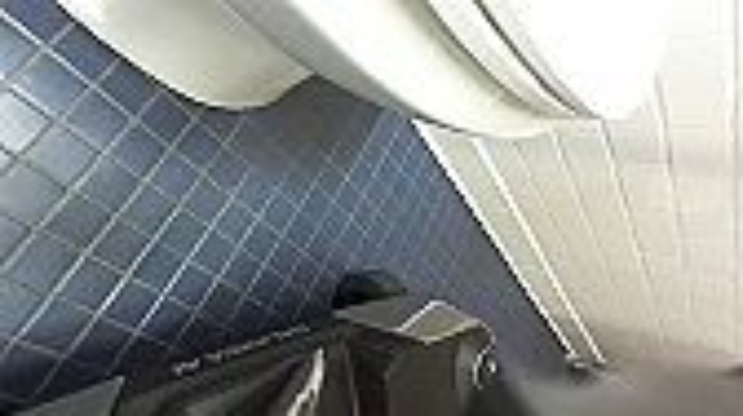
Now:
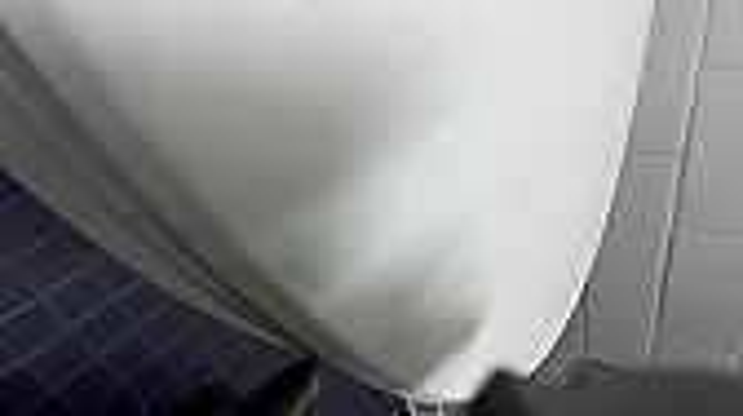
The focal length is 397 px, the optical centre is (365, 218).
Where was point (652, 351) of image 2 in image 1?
[734, 105]
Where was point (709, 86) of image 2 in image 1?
out of view
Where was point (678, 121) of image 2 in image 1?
out of view
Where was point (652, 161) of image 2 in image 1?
out of view
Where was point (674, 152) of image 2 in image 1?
out of view
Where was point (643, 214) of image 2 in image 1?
out of view
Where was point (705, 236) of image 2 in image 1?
out of view
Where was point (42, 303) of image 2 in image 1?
[214, 233]
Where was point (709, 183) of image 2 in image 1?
out of view
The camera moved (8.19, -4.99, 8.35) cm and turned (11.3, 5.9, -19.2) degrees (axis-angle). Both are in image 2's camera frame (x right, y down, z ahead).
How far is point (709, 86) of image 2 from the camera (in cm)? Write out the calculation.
In image 1: out of view, so can't triangulate
Depth by eye ≈ 32.3 cm
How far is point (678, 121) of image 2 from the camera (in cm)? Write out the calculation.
In image 1: out of view, so can't triangulate
Depth by eye ≈ 34.8 cm
